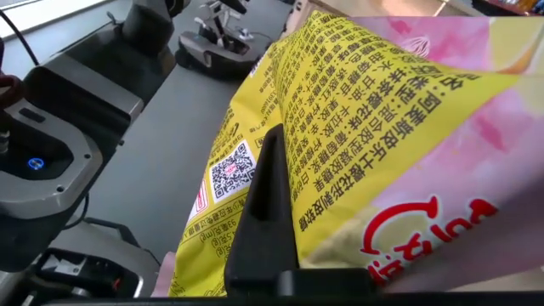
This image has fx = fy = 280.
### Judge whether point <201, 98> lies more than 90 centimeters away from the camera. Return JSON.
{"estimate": true}

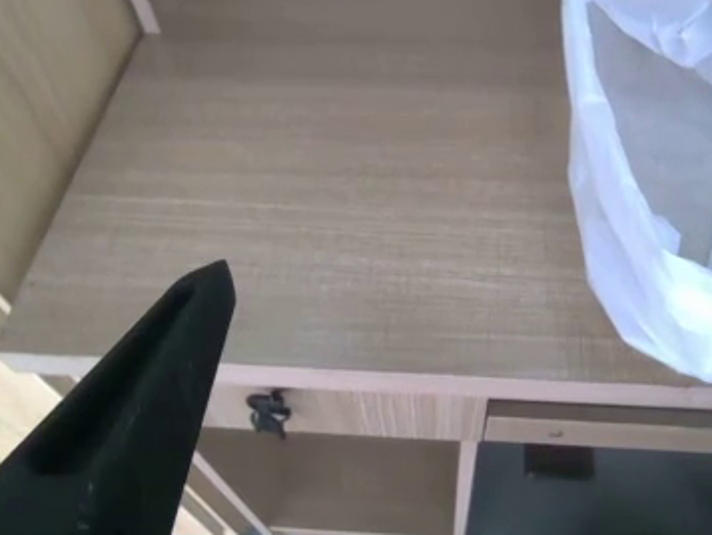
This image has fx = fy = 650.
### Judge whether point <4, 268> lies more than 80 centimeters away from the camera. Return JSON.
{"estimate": false}

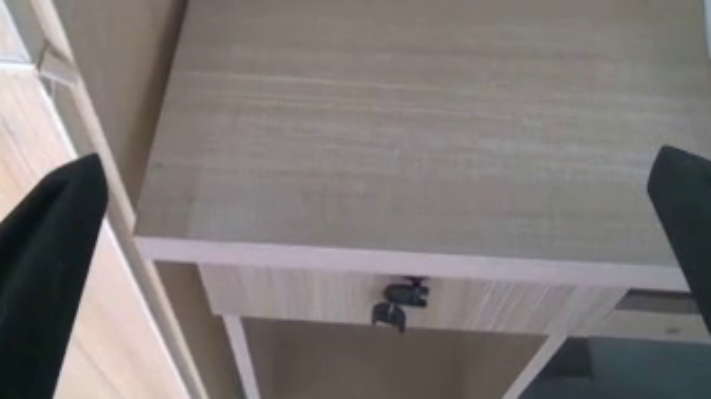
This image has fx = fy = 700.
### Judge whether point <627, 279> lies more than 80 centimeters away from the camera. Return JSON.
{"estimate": false}

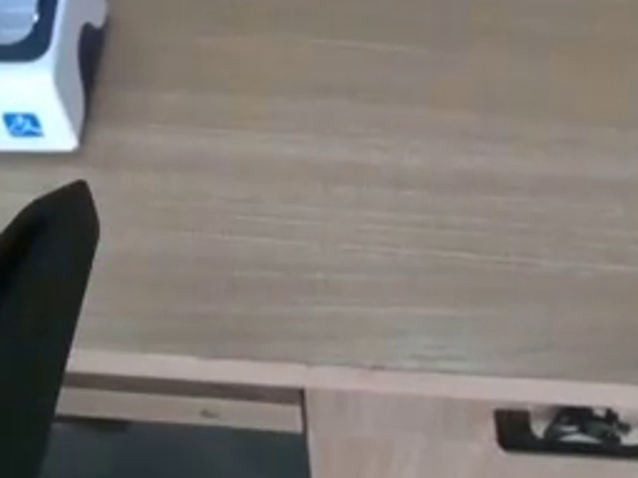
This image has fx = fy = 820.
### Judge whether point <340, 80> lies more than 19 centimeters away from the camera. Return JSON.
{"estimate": true}

